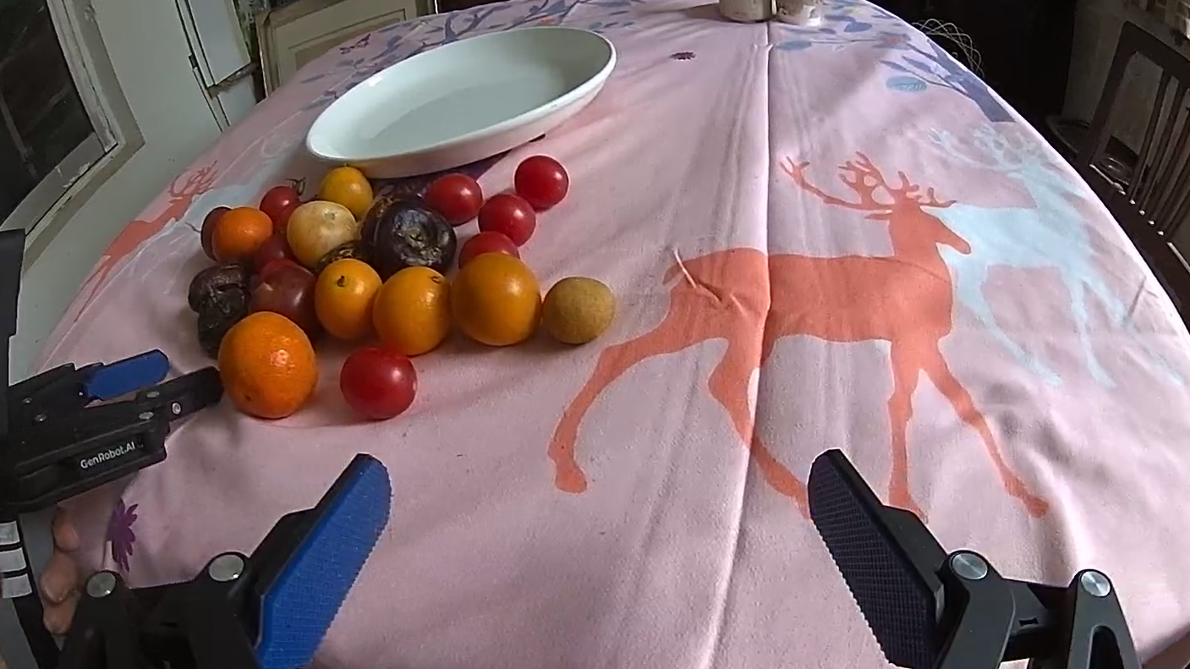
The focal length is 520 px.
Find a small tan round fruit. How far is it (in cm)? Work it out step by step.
Position in the image: (578, 309)
Endpoints: (542, 311), (615, 311)
Span in the image = 615 - 542 = 73 px
True span ≈ 2.9 cm
Distance = focal length × true span / span in the image = 520 × 2.9 / 73 = 20.7 cm
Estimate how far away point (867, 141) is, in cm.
30.0
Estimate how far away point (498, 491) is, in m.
0.160
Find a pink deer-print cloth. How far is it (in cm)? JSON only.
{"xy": [600, 610], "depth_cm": 12.6}
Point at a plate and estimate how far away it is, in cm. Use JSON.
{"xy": [460, 102], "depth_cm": 41.8}
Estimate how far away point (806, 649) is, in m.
0.110
